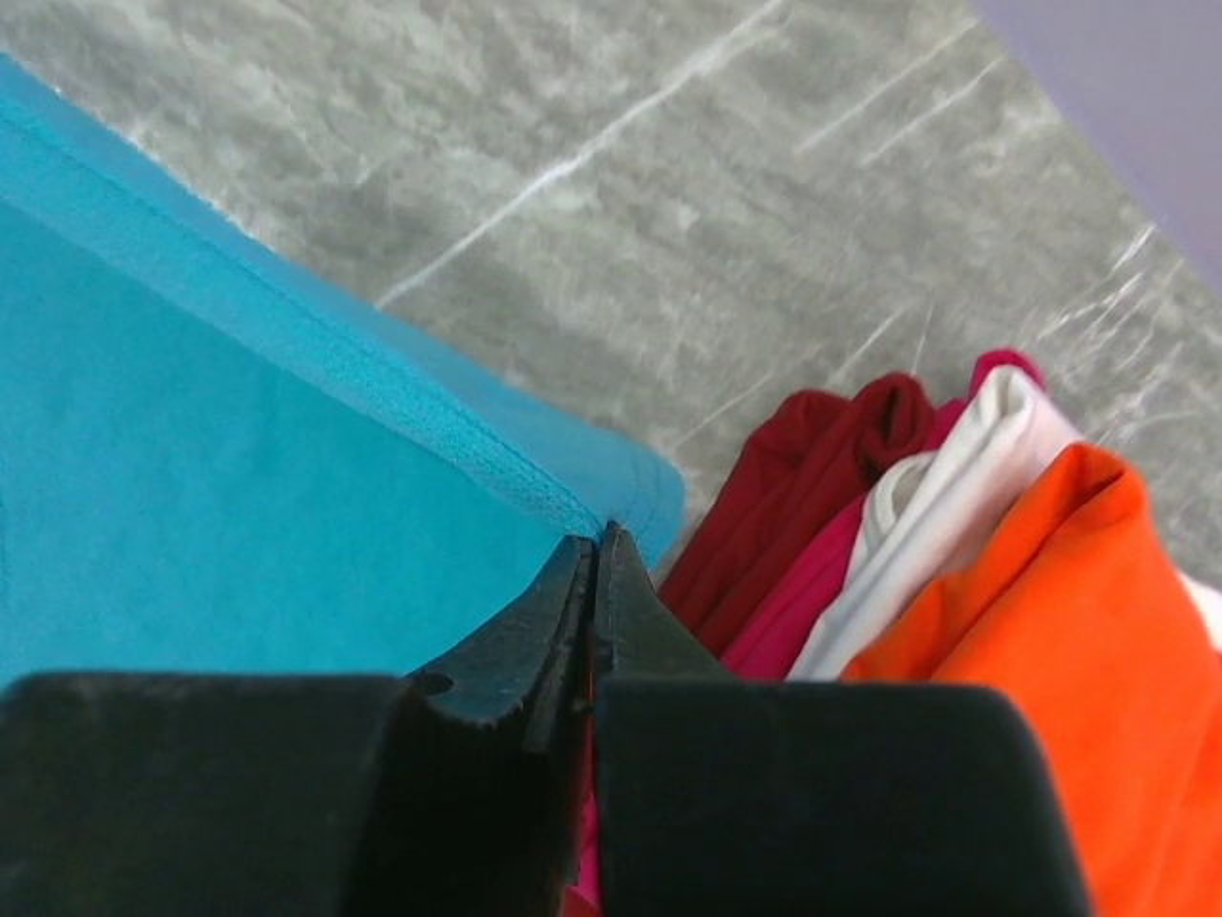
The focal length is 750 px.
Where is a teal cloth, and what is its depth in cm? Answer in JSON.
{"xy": [260, 478], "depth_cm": 21.4}
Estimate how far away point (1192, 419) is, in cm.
32.5
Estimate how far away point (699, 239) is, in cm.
25.0
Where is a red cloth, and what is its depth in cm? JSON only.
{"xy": [825, 447], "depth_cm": 24.5}
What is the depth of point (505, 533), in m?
0.223
